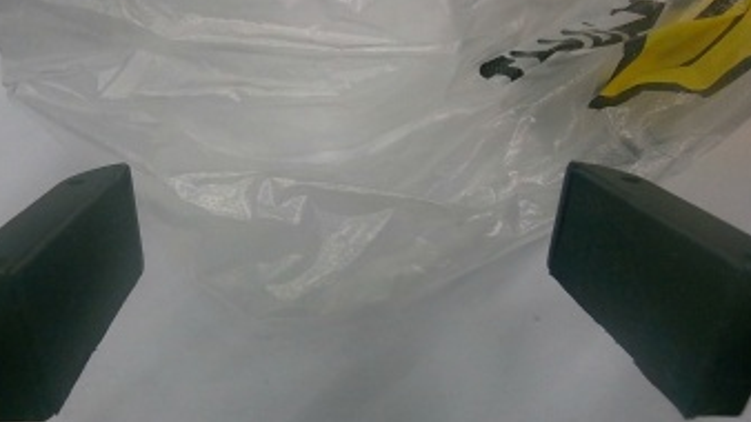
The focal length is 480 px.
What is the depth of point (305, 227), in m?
0.124
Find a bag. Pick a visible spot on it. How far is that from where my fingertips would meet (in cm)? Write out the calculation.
Where the fingertips would meet: at (356, 204), depth ≈ 11.2 cm
Bag: at (354, 83), depth ≈ 14.1 cm
Forward = object depth − fingertip depth = 14.1 − 11.2 = 2.9 cm
Right of the fingertips ≈ 0.2 cm
Down from the fingertips ≈ -3.5 cm
Distance = √(forward² + right² + down²) = √(2.9² + 0.2² + (-3.5)²) = 4.5 cm
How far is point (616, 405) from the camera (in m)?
0.122
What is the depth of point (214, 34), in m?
0.136
